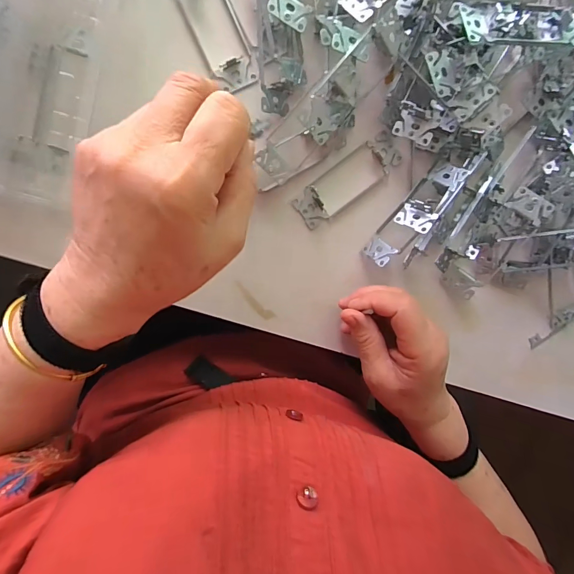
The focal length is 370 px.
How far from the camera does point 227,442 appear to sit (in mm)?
224

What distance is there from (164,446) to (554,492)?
905 millimetres

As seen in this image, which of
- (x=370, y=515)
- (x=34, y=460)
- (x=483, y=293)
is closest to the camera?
(x=370, y=515)

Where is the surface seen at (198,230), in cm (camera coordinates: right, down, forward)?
(-4.3, -2.8, 18.1)

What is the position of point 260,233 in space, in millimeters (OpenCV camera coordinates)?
(-25, -50, 341)

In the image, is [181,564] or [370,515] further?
[370,515]

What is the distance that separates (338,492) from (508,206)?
27.6 cm

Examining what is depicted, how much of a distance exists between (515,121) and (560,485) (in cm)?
78.5

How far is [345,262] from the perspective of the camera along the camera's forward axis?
35.0cm

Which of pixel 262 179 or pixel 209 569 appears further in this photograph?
pixel 262 179

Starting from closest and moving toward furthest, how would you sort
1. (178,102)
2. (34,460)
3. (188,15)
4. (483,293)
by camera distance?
(178,102) < (34,460) < (188,15) < (483,293)

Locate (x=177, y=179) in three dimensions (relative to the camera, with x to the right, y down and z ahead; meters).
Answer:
(-0.048, -0.047, 0.163)

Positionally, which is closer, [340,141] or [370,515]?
[370,515]

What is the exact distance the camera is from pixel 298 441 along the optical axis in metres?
0.243

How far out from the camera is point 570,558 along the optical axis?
30.48 inches

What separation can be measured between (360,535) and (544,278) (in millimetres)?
288

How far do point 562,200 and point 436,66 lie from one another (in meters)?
0.163

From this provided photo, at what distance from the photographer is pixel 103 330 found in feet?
0.681

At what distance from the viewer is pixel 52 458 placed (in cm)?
25.4

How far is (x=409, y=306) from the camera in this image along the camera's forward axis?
0.948 ft

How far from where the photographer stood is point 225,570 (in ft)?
0.594

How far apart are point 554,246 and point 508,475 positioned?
736mm

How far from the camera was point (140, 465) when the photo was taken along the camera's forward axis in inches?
8.30
